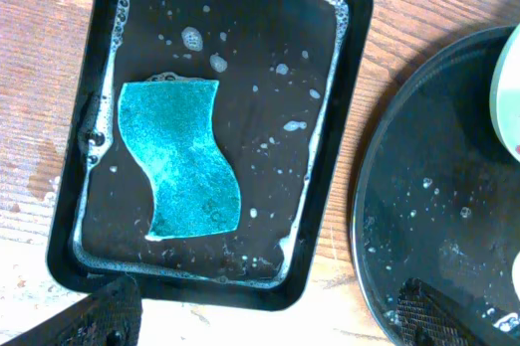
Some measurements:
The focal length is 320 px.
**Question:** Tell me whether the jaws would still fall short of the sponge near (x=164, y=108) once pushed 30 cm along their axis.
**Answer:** no

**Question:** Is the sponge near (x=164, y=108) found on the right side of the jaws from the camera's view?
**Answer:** no

